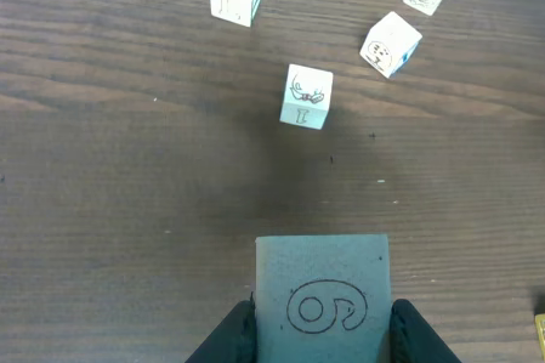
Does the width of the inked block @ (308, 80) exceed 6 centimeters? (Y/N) N.
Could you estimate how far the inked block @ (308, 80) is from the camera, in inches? 10.3 inches.
